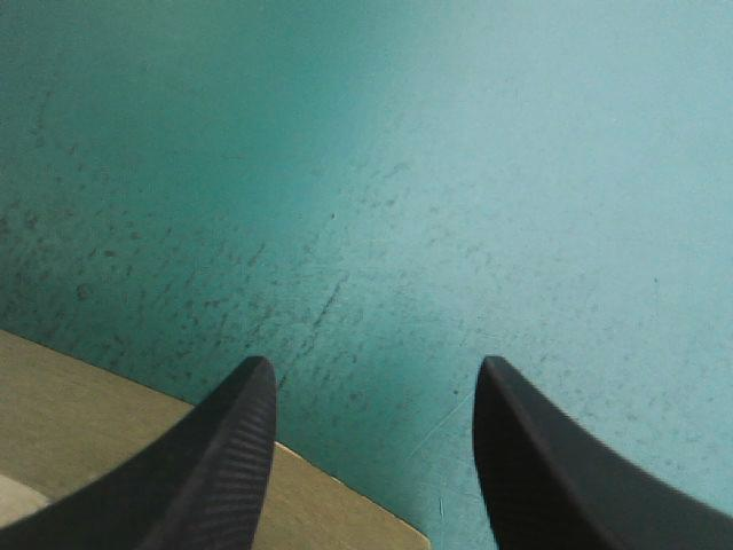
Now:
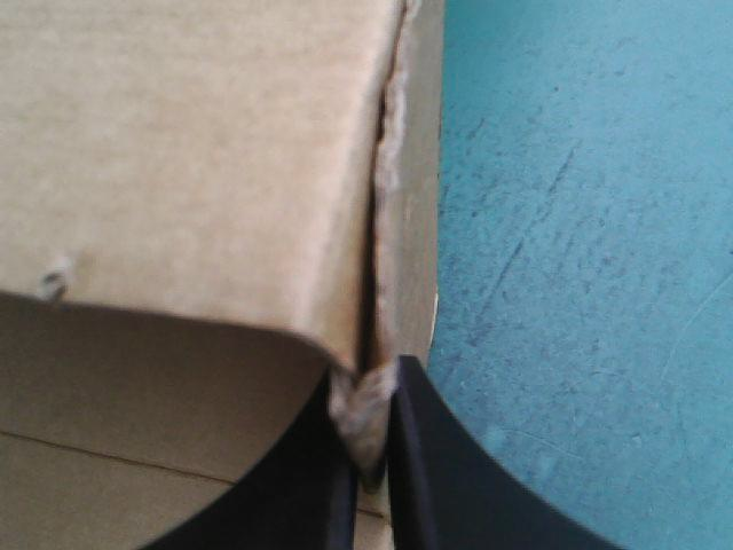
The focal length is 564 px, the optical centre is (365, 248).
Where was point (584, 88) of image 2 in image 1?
[355, 219]
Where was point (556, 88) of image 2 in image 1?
[330, 217]
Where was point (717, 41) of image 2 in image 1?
[478, 176]
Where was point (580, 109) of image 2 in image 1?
[349, 241]
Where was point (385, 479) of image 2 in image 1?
on the gripper
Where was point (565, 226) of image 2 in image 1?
[323, 362]
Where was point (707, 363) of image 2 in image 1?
[419, 492]
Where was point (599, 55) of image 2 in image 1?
[372, 183]
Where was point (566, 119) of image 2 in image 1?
[336, 252]
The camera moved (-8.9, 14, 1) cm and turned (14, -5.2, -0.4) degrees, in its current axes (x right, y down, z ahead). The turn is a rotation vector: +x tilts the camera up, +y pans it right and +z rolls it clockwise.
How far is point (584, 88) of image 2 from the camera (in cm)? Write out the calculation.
Same point in image 1: (355, 219)
Lens distortion: small
Without the rotation = (355, 219) rotated by (-14, 5.2, 0.4) degrees = (407, 359)
Disparity in y = 359 - 88 = 271 px
Pixels from centre = 359 - 248 = 111 px
Depth = (focal length · move down - pixels from centre · move ahead) / disparity = (564 · 14 - 111 · 1) / 271 = (7896 - 111) / 271 = 7785 / 271 = 28.7 cm
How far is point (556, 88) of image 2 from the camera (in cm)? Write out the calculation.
Same point in image 1: (330, 217)
Lens distortion: small
Without the rotation = (330, 217) rotated by (-14, 5.2, 0.4) degrees = (381, 356)
Disparity in y = 356 - 88 = 268 px
Pixels from centre = 356 - 248 = 108 px
Depth = (focal length · move down - pixels from centre · move ahead) / disparity = (564 · 14 - 108 · 1) / 268 = (7896 - 108) / 268 = 7788 / 268 = 29.1 cm
